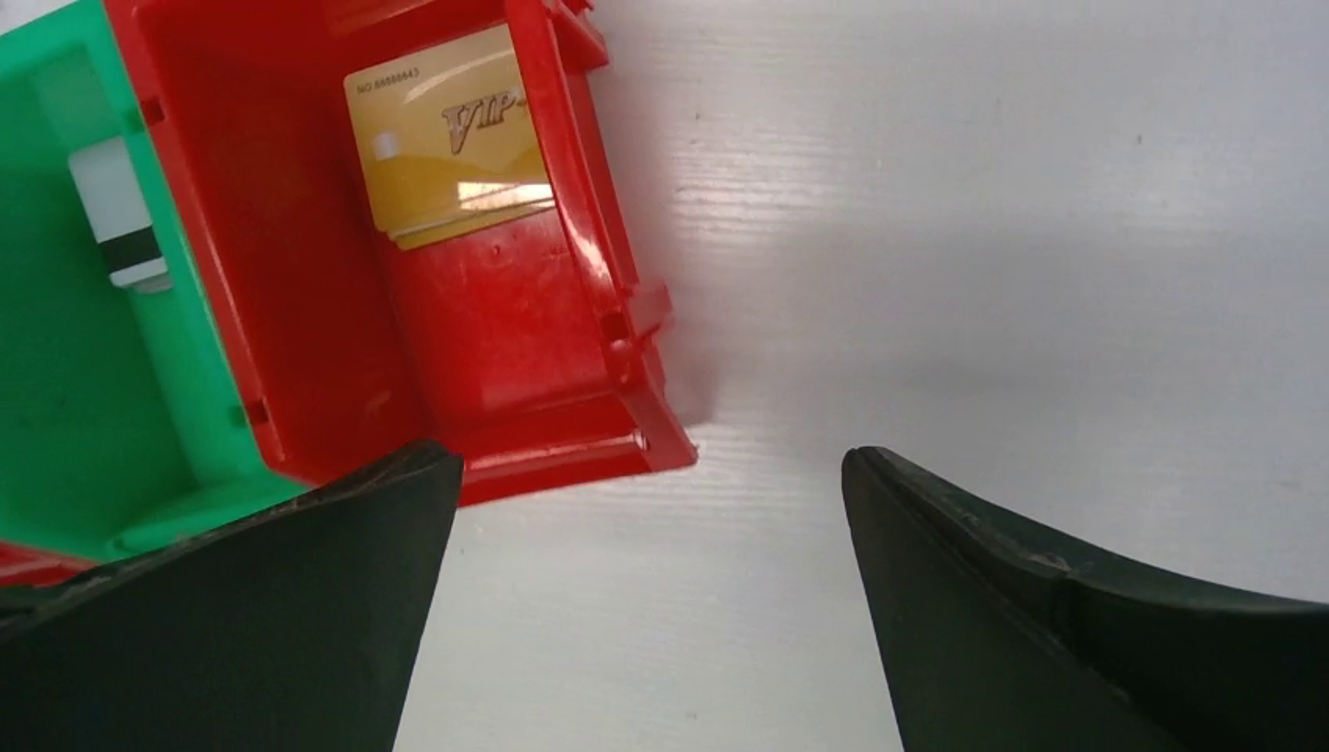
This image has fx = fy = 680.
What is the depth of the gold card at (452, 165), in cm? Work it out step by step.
Actual size: about 6.4 cm
Endpoints: (422, 50), (469, 231)
Apparent size = sqrt((469 - 422)^2 + (231 - 50)^2) = 187 px
Depth = focal length * actual size / apparent size = 680 * 6.4 / 187 = 23.3 cm
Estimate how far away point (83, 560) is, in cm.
25.3
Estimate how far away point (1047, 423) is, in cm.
23.6
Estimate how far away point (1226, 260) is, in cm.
21.7
